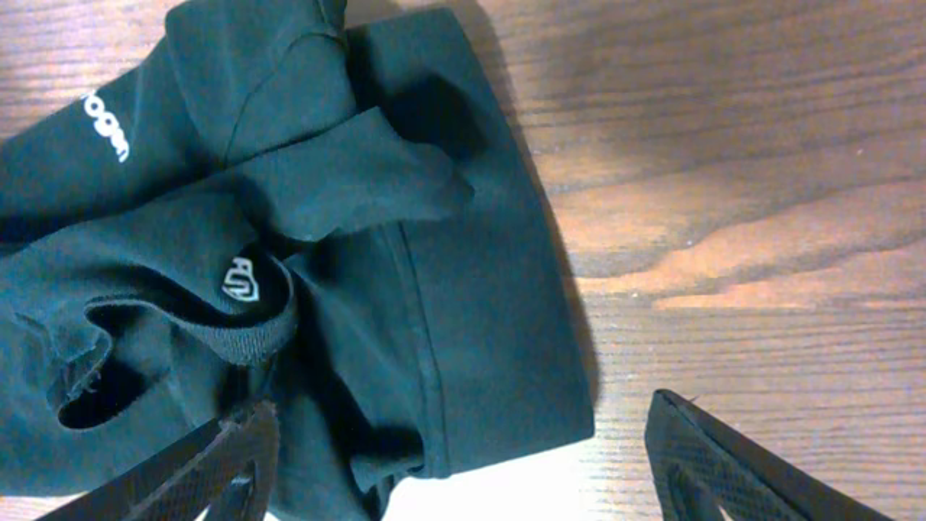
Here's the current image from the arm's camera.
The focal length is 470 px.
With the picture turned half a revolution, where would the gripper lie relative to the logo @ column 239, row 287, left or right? left
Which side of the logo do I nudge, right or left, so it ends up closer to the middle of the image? left
